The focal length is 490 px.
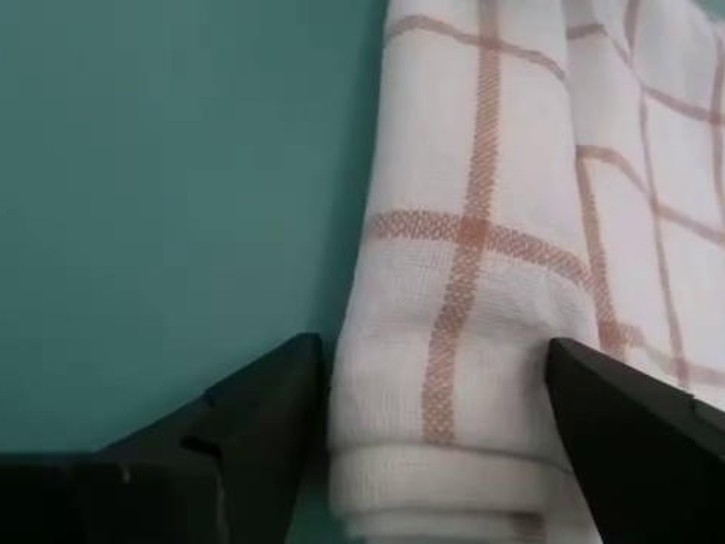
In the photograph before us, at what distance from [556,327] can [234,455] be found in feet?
0.239

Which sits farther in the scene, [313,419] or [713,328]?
[713,328]

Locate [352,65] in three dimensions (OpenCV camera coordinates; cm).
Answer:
(-0.3, -5.9, 14.1)

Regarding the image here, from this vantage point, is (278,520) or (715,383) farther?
(715,383)

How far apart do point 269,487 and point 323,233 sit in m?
0.065

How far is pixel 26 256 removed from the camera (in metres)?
0.100

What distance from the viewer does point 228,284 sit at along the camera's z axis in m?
0.116

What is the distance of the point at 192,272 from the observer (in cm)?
11.4

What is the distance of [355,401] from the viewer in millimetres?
94

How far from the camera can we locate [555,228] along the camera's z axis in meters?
0.111

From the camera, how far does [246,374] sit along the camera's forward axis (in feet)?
0.279

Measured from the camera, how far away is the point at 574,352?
0.092 meters

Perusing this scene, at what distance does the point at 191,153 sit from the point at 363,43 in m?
0.062

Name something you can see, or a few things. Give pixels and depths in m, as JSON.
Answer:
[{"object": "towel", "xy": [532, 272], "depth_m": 0.105}]

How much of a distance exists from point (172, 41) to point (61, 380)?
84 millimetres

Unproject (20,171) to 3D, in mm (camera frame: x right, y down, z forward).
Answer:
(-71, -21, 104)

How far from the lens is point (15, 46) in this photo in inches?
4.31
